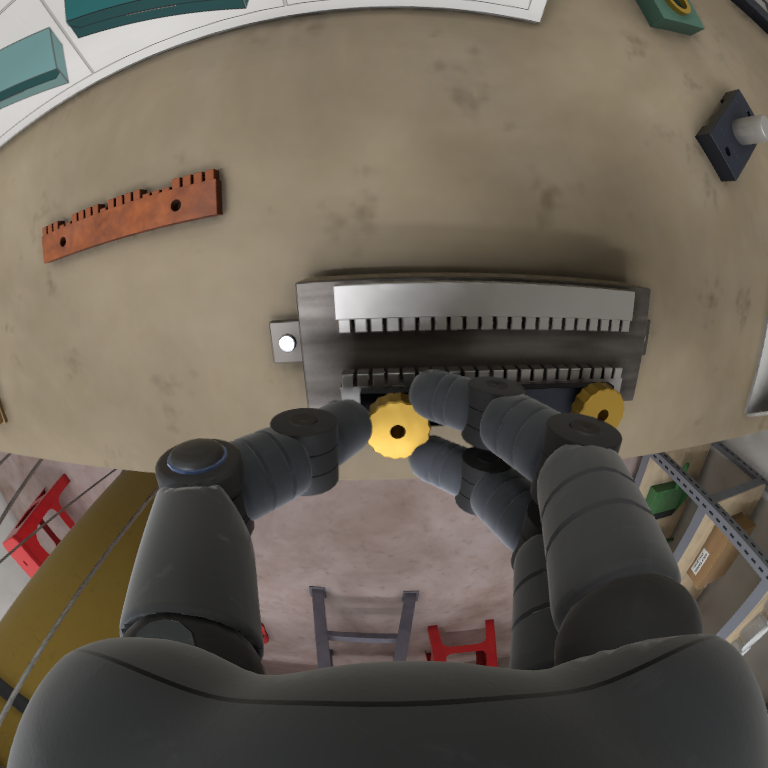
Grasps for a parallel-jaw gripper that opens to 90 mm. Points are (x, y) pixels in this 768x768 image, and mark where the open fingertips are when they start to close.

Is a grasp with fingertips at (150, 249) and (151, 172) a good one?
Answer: Yes

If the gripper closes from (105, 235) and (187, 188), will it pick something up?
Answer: No

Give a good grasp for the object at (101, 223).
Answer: [[116, 183], [120, 255]]

